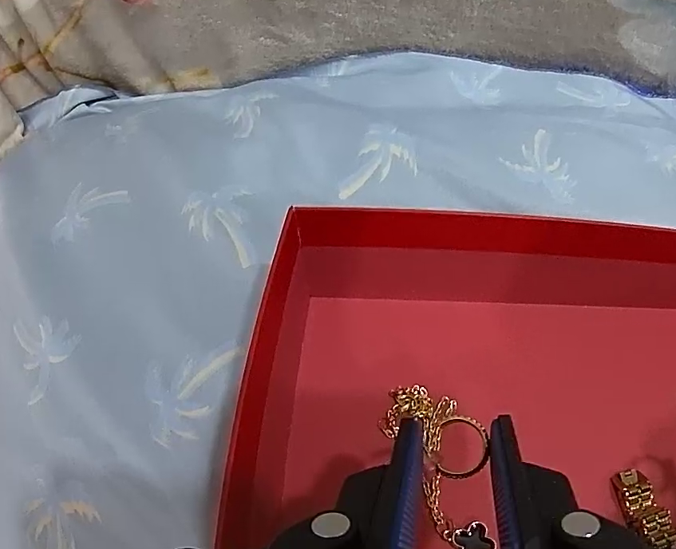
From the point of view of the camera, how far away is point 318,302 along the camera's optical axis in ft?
0.69

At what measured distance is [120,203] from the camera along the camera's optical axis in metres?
0.25

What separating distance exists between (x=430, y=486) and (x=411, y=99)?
9.09 inches

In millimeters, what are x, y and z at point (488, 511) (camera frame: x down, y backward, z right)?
(79, -143, 47)

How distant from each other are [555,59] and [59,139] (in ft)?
1.17

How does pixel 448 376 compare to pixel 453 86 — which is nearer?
pixel 448 376

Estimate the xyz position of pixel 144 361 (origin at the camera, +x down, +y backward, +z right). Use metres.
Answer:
(0.034, -0.193, -0.082)

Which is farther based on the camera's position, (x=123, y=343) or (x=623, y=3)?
(x=623, y=3)

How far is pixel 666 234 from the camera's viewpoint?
0.16 m

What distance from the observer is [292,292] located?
0.18 meters

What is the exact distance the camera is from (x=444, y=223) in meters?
0.18

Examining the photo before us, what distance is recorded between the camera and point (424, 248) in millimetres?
186

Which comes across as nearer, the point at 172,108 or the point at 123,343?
the point at 123,343

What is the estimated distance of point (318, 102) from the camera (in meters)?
0.29

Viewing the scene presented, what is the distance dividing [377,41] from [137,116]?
174 millimetres

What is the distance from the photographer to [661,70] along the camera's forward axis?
0.27 m

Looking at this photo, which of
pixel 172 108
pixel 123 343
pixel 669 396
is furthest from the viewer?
pixel 172 108

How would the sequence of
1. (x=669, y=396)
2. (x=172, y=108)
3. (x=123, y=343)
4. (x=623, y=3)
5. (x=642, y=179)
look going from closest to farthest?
(x=669, y=396), (x=123, y=343), (x=642, y=179), (x=623, y=3), (x=172, y=108)

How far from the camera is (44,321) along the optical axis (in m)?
0.21

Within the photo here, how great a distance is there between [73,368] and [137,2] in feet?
0.85

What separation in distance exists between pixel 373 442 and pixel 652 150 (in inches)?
8.96

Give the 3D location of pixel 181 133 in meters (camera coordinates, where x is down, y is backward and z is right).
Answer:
(-0.087, -0.288, -0.101)

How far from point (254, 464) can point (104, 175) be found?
21.1 centimetres
